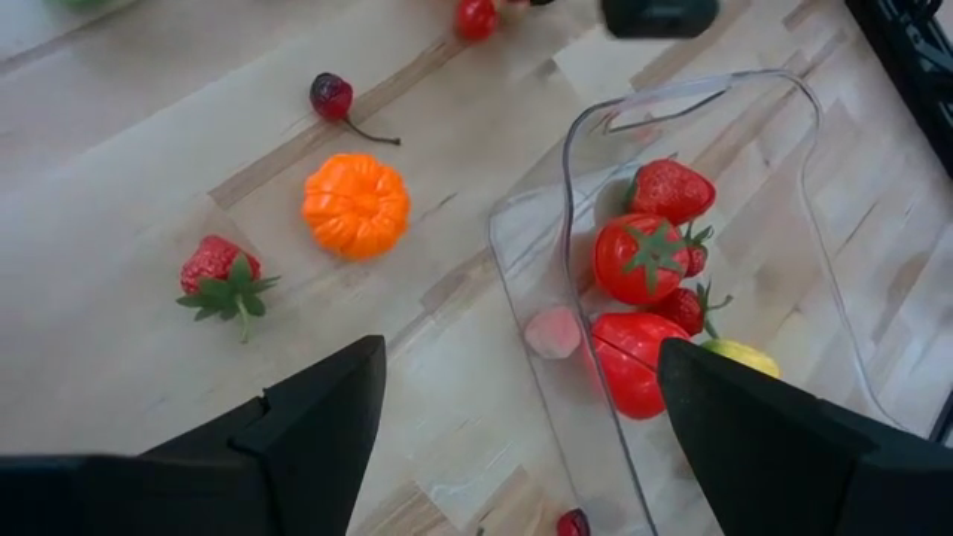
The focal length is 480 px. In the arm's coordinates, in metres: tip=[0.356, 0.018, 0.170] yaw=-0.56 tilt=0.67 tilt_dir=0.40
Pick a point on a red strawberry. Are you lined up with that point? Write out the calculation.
Red strawberry: pixel (670, 194)
Where the gripper would land if it went straight down: (373, 361)
Error right in the picture ≈ 0.167 m
Error up in the picture ≈ 0.100 m
Picture right, in the arm's axes = (cos(yaw), sin(yaw)) = (cos(-0.56), sin(-0.56)) = (0.847, -0.531)
Picture up, in the arm's axes = (-sin(yaw), cos(yaw)) = (0.531, 0.847)
Move = error right · picture right + error up · picture up = 0.167 · (0.847, -0.531) + 0.100 · (0.531, 0.847) = (0.195, -0.004) m
Goal = tip + move = (0.356, 0.018) + (0.195, -0.004) = (0.551, 0.014) m
Length of the move = √(0.195² + (-0.004)²) = 0.195 m
Lined up (within 0.02 m)? 0.195 ≥ 0.02, so no
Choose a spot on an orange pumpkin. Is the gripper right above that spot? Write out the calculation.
Orange pumpkin: pixel (355, 209)
Where the gripper would land if it went straight down: (373, 361)
Error right in the picture ≈ -0.019 m
Error up in the picture ≈ 0.070 m
Picture right, in the arm's axes = (cos(yaw), sin(yaw)) = (cos(-0.56), sin(-0.56)) = (0.847, -0.531)
Picture up, in the arm's axes = (-sin(yaw), cos(yaw)) = (0.531, 0.847)
Move = error right · picture right + error up · picture up = -0.019 · (0.847, -0.531) + 0.070 · (0.531, 0.847) = (0.021, 0.069) m
Goal = tip + move = (0.356, 0.018) + (0.021, 0.069) = (0.377, 0.087) m
Length of the move = √(0.021² + 0.069²) = 0.072 m
Lined up (within 0.02 m)? 0.072 ≥ 0.02, so no
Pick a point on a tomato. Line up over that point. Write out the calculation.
Tomato: pixel (641, 252)
Where the gripper would land if it went straight down: (373, 361)
Error right in the picture ≈ 0.135 m
Error up in the picture ≈ 0.060 m
Picture right, in the arm's axes = (cos(yaw), sin(yaw)) = (cos(-0.56), sin(-0.56)) = (0.847, -0.531)
Picture up, in the arm's axes = (-sin(yaw), cos(yaw)) = (0.531, 0.847)
Move = error right · picture right + error up · picture up = 0.135 · (0.847, -0.531) + 0.060 · (0.531, 0.847) = (0.146, -0.021) m
Goal = tip + move = (0.356, 0.018) + (0.146, -0.021) = (0.502, -0.003) m
Length of the move = √(0.146² + (-0.021)²) = 0.148 m
Already lined up (within 0.02 m)? 0.148 ≥ 0.02, so no
